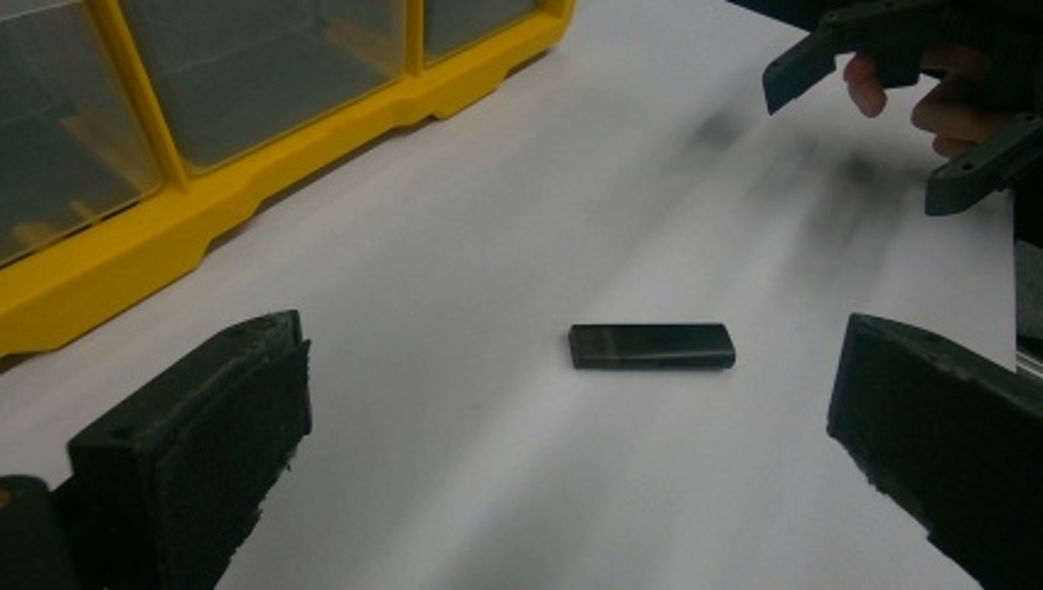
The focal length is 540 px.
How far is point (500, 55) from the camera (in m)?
0.29
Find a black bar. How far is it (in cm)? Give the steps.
Location: (653, 345)
Opposite edges: (569, 346), (731, 346)
Apparent span = 731 − 569 = 162 px
Real span ≈ 6.1 cm
Distance from the camera = focal length × real span / apparent span = 540 × 6.1 / 162 = 20.3 cm
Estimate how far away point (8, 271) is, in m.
0.15
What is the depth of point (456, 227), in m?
0.23
